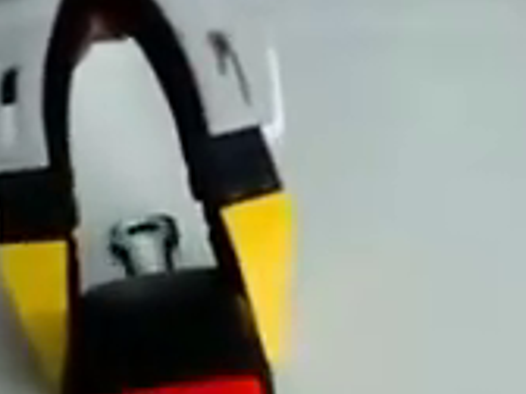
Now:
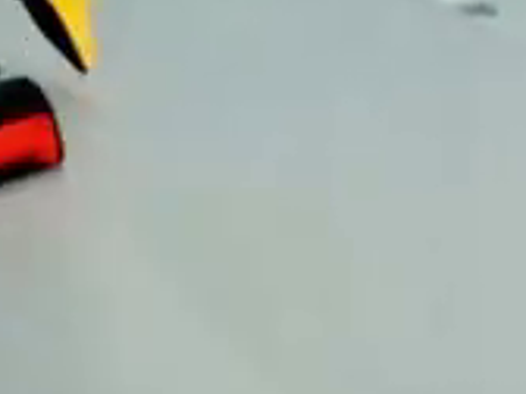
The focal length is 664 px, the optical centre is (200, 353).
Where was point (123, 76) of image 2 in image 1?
[351, 267]
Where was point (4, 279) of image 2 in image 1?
out of view
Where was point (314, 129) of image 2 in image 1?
out of view
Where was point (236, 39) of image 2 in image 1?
[503, 223]
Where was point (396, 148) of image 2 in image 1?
out of view
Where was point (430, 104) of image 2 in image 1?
out of view
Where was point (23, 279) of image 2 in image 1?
out of view
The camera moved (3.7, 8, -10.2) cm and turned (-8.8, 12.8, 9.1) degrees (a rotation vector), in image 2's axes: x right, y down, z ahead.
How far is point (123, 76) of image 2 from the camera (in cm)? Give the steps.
Same point in image 1: (351, 267)
Lens distortion: too large to triangulate
Estimated depth ≈ 34.7 cm
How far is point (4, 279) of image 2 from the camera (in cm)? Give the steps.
Same point in image 1: out of view, so can't triangulate
Estimated depth ≈ 23.4 cm
